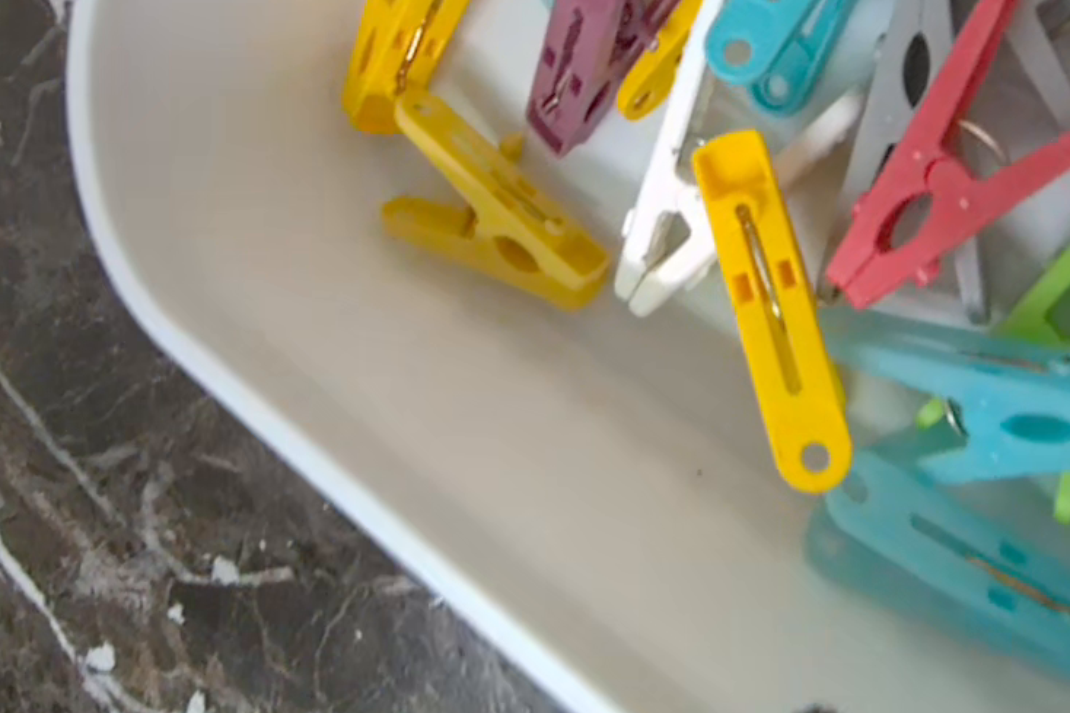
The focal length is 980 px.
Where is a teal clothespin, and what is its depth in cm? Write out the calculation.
Pixel: (1021, 585)
Endpoints: (957, 633), (1015, 509)
Size in pixels = √((1015 - 957)² + (633 - 509)²) = 137 px
Real size ≈ 2.2 cm
Distance = focal length · real size / size in pixels = 980 · 2.2 / 137 = 15.7 cm
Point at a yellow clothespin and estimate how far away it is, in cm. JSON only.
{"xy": [757, 251], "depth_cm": 16.2}
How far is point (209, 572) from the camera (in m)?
0.261
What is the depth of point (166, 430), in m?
0.266
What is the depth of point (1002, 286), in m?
0.173
